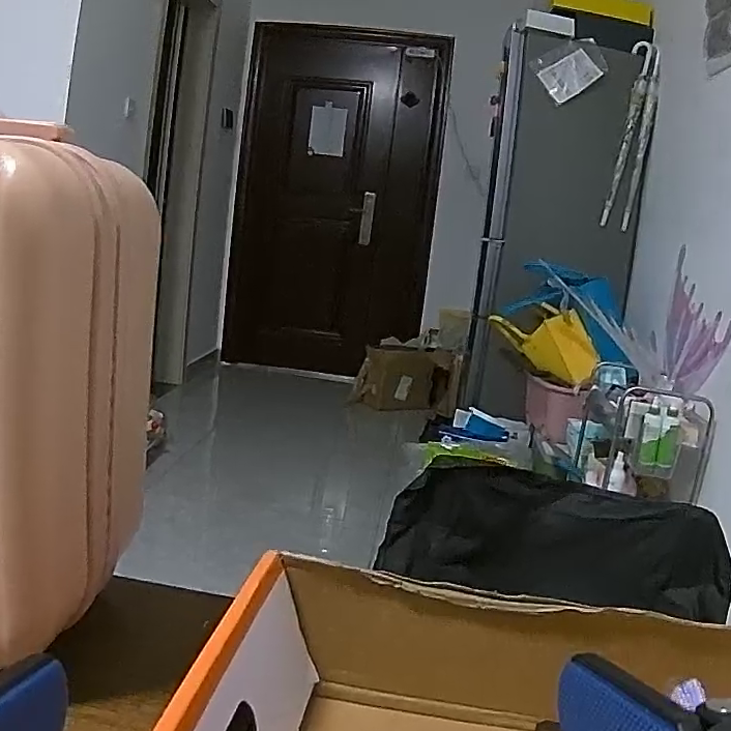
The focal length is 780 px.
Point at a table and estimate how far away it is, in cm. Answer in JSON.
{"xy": [133, 690], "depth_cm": 34.1}
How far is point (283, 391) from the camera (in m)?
4.175
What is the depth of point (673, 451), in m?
1.655
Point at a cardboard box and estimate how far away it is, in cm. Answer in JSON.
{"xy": [526, 638], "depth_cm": 32.8}
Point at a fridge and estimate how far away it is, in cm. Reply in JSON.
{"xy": [567, 193], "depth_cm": 256.6}
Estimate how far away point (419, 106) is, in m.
4.098
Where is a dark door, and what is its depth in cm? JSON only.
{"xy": [334, 193], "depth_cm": 432.5}
